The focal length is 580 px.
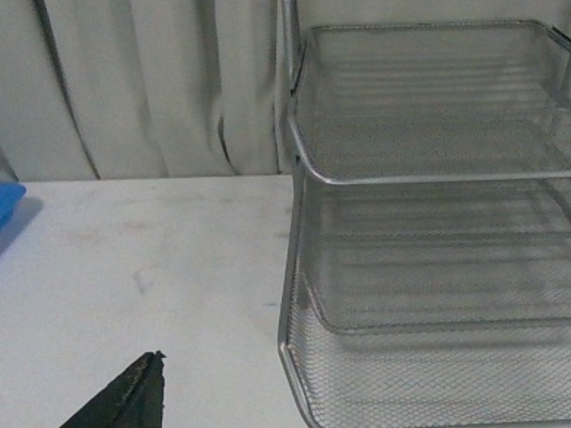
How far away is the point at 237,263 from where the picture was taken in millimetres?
599

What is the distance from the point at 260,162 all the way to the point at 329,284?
9.64 inches

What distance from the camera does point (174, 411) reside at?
1.439 feet

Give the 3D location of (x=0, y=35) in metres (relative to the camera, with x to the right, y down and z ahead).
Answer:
(-0.314, -0.197, 0.669)

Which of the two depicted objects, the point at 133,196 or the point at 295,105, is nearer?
the point at 295,105

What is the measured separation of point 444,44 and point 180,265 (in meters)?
0.389

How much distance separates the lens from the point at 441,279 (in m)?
0.548

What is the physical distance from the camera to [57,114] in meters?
0.729

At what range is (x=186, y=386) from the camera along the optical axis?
0.460m

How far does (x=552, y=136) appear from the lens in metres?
0.577

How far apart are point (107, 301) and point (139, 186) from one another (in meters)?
0.234

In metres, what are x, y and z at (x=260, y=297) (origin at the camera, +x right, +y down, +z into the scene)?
(-0.023, 0.079, 0.551)

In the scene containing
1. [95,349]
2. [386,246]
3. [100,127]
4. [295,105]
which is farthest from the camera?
[100,127]

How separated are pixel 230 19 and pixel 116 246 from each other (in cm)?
27.3

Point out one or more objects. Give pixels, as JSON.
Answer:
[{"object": "rack", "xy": [476, 174]}]

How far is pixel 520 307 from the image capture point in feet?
1.652

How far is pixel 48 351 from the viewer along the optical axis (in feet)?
1.669
